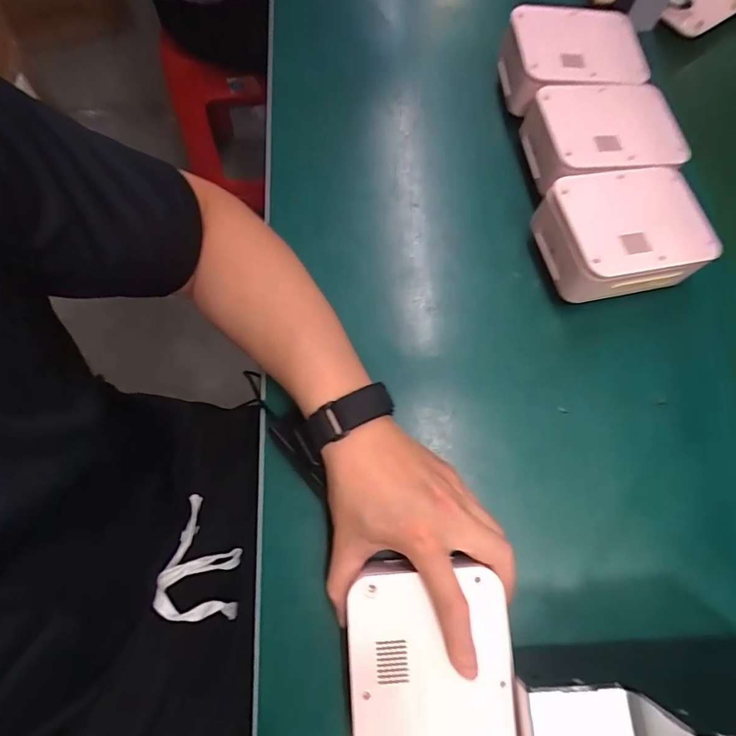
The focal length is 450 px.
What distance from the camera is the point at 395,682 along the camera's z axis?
275 millimetres

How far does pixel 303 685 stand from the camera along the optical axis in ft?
1.130

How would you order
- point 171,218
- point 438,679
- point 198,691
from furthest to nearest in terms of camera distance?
point 198,691 > point 171,218 > point 438,679

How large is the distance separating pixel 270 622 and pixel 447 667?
5.98 inches

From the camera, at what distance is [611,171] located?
383 mm

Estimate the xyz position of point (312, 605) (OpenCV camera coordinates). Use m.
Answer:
(-0.044, 0.188, 0.360)

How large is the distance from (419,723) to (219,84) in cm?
100.8

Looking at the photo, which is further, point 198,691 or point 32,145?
point 198,691

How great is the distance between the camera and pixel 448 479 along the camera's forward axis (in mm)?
306

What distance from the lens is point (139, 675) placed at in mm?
405

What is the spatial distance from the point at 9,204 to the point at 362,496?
24.8 cm

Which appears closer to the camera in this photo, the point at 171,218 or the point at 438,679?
the point at 438,679

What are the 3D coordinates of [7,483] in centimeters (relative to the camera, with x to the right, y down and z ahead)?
(-17.7, 5.7, 22.5)

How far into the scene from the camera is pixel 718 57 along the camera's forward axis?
52.2 cm

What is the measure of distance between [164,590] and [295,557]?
129 millimetres

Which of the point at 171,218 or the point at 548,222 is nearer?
the point at 171,218

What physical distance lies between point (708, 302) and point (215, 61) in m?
0.916

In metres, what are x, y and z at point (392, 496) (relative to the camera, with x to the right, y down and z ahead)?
(0.016, 0.081, 0.285)

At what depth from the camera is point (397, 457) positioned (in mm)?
307

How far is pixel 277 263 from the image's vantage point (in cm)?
36.0

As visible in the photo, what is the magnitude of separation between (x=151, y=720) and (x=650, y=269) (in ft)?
1.877

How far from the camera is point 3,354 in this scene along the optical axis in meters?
0.223

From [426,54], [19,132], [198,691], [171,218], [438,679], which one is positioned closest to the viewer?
[19,132]
